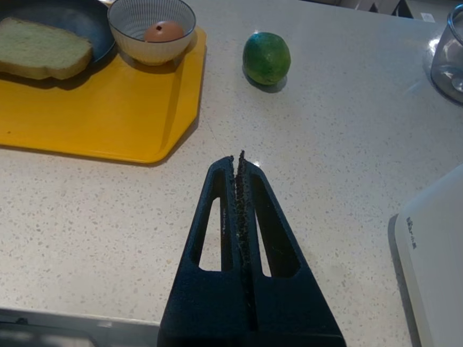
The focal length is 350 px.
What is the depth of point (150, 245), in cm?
35.5
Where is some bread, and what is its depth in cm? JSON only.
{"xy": [34, 50], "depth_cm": 43.9}
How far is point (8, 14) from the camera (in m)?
0.506
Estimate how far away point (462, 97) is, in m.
0.522
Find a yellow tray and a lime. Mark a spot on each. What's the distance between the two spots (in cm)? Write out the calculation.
Yellow tray: at (117, 115), depth: about 44.1 cm
Lime: at (266, 60), depth: about 45.8 cm
Gap in the image plane: about 20.9 cm
Depth gap = 45.8 - 44.1 = 1.7 cm
Straight-line distance = sqrt(gap in the image plane^2 + depth gap^2) = sqrt(20.9^2 + 1.7^2) = 21.0 cm
